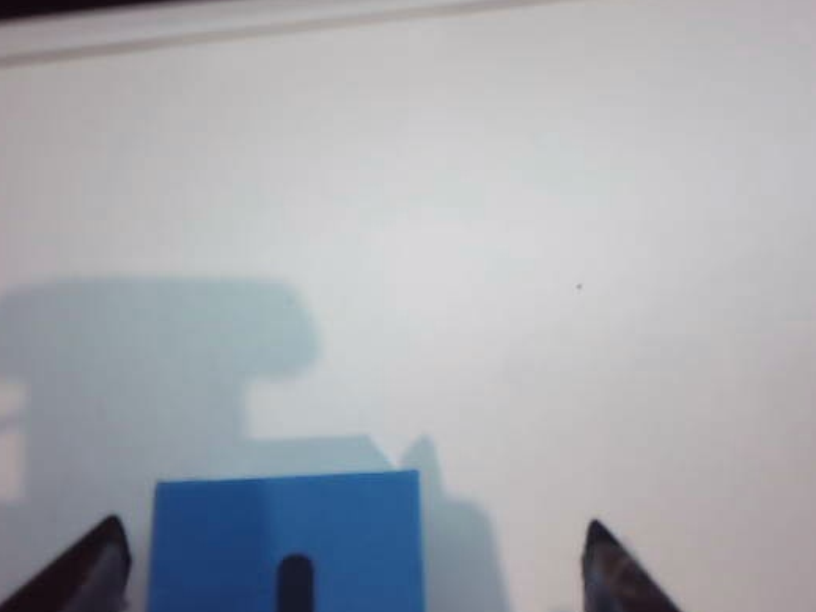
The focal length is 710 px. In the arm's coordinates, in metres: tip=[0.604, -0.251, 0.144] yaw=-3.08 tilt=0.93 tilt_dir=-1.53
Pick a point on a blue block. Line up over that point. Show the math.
Blue block: pixel (225, 534)
Going straight down, the gripper lands at: (360, 557)
Error right in the image ≈ -0.024 m
Error up in the image ≈ 0.003 m
Image right, in the arm's axes = (cos(yaw), sin(yaw)) = (cos(-3.08), sin(-3.08)) = (-0.998, -0.062)
Image up, in the arm's axes = (-sin(yaw), cos(yaw)) = (0.062, -0.998)
Move = error right × image right + error up × image up = -0.024 × (-0.998, -0.062) + 0.003 × (0.062, -0.998) = (0.024, -0.002) m
Target = tip + move = (0.604, -0.251) + (0.024, -0.002) = (0.628, -0.253) m
Distance to move = √(0.024² + (-0.002)²) = 0.024 m
Already lined up (within 0.02 m)? 0.024 ≥ 0.02, so no
